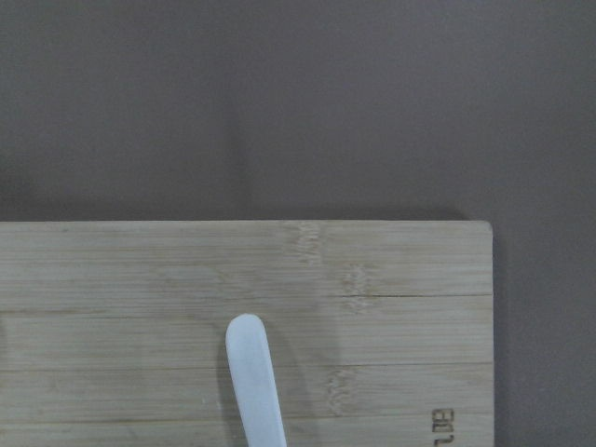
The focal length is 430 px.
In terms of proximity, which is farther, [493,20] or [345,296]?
[493,20]

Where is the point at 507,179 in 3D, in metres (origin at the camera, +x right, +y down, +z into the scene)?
(0.102, -0.023, 0.211)

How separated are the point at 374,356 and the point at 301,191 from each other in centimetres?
8.3

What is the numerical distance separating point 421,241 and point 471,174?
46mm

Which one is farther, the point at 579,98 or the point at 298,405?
the point at 579,98

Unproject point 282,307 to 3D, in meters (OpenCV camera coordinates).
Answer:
(-0.007, 0.036, 0.192)

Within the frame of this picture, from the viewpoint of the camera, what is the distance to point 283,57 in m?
0.21

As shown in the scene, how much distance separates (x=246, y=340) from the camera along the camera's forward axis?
18.0 cm

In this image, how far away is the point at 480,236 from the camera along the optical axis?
0.644 ft

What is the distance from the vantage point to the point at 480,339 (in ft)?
0.64

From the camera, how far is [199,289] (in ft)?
0.62

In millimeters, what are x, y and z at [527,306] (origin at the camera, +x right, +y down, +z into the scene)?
(111, 39, 210)

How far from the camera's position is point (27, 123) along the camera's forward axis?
0.20 meters

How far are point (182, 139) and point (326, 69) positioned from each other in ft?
0.25

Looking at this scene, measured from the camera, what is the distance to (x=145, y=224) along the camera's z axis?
0.622 ft

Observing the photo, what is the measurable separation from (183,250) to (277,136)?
0.07m

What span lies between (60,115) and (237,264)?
0.11 metres

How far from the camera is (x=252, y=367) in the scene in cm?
17.7

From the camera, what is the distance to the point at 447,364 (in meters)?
0.20

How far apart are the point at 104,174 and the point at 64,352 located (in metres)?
0.08
